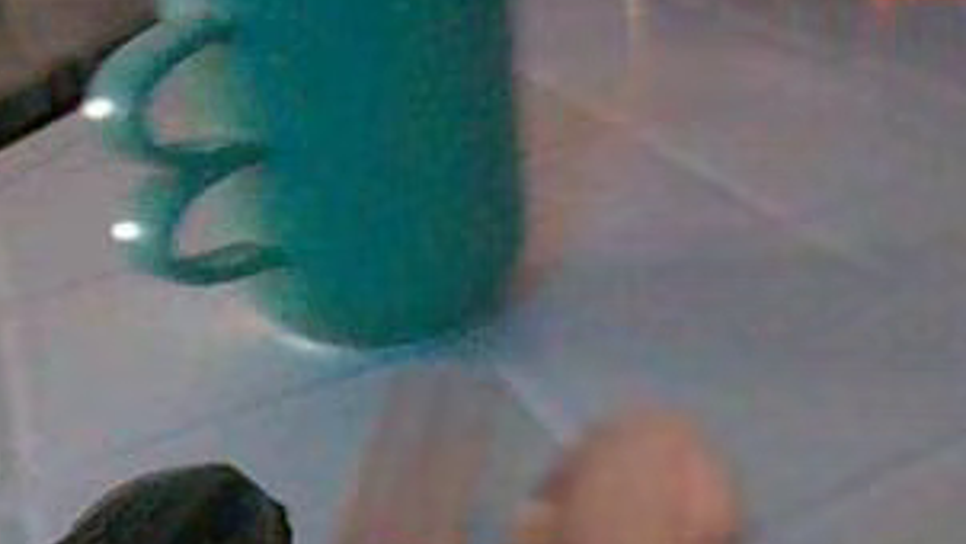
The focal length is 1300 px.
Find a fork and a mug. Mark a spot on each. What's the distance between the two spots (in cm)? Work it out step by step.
Fork: pixel (404, 536), depth ≈ 24.6 cm
Mug: pixel (353, 30), depth ≈ 26.0 cm
Difference in the image plane ≈ 10.2 cm
Depth difference = 26.0 - 24.6 = 1.4 cm
Total distance = sqrt(difference in the image plane^2 + depth difference^2) = sqrt(10.2^2 + 1.4^2) = 10.3 cm
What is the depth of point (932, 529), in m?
0.235
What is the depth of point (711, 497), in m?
0.219
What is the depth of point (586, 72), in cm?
50.8
